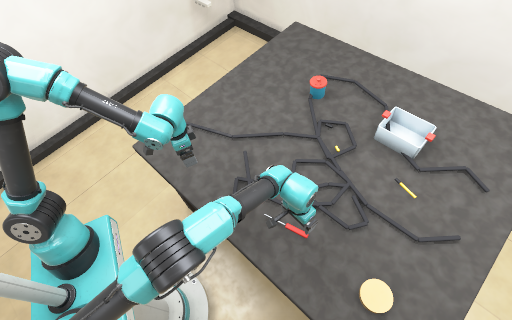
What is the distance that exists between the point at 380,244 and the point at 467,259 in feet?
0.905

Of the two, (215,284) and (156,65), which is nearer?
(215,284)

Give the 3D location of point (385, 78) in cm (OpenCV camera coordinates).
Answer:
(64.7, -40.7, 146.2)

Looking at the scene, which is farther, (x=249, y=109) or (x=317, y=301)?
(x=249, y=109)

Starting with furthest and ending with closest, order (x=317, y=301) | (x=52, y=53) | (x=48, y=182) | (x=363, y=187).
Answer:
(x=48, y=182), (x=52, y=53), (x=363, y=187), (x=317, y=301)

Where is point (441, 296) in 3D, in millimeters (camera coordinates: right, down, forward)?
(588, 433, 928)

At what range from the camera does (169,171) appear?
1284 millimetres

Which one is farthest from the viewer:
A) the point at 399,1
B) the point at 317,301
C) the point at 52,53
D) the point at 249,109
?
the point at 52,53

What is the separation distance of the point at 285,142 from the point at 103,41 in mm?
1867

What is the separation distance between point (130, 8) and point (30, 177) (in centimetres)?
198.2

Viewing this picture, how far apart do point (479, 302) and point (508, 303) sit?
0.141 meters

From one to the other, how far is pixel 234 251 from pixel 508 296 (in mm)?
1496

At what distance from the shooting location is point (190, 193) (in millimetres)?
1215

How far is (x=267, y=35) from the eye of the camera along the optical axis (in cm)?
283.3

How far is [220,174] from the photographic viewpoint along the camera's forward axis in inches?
49.25

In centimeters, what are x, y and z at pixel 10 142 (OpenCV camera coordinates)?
(-60.9, -4.3, 72.6)

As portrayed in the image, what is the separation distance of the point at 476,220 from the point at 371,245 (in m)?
0.389

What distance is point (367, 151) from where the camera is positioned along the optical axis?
4.078ft

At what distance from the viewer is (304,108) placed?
4.613 feet

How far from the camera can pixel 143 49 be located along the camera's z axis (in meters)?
2.588

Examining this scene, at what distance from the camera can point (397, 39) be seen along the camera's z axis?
206.2cm

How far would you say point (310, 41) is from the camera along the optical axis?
65.91 inches

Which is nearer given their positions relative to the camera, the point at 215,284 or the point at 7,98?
the point at 7,98
